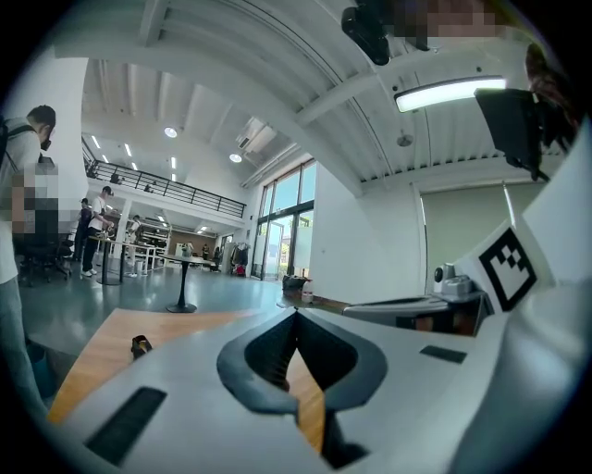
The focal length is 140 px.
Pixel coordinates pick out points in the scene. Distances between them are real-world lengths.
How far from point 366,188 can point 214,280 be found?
4.558m

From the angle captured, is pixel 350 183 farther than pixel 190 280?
No

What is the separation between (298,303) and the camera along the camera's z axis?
9.201 feet

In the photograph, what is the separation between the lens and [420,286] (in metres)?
1.767

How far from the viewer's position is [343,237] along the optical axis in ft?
9.426

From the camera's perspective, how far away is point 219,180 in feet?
17.652

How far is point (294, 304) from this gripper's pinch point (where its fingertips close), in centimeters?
289.7

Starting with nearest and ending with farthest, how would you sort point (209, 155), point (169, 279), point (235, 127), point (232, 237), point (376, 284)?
point (376, 284)
point (169, 279)
point (235, 127)
point (209, 155)
point (232, 237)

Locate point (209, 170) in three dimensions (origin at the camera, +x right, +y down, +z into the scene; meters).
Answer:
(-3.528, -2.835, 4.888)

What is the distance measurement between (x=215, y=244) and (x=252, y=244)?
219.1 centimetres

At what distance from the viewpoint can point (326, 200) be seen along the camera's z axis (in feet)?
10.967

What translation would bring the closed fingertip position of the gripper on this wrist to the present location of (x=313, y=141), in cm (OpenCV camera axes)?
(22.2, -133.4, 148.2)

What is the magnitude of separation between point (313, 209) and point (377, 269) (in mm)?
2377

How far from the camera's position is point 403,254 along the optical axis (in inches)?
81.02

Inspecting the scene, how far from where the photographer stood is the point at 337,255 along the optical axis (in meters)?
2.885

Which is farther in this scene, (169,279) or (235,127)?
(235,127)

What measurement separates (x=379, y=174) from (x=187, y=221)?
6.898 meters

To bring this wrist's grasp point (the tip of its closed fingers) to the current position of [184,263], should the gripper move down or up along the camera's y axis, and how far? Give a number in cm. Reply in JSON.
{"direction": "down", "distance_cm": 26.6}

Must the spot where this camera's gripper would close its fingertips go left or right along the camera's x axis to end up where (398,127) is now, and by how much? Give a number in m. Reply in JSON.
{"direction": "right", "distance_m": 1.292}

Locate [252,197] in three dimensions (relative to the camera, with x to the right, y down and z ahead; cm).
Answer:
(-196.7, -190.9, 605.6)

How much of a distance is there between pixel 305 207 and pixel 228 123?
3.726 metres

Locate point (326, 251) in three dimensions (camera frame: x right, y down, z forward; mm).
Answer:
(685, 263, 3080)

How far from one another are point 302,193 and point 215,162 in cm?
408.7

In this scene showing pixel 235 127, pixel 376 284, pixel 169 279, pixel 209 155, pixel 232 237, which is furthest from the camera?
pixel 232 237

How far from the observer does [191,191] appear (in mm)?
4700

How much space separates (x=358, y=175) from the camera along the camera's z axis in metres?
2.549

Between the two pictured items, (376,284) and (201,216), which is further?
(201,216)
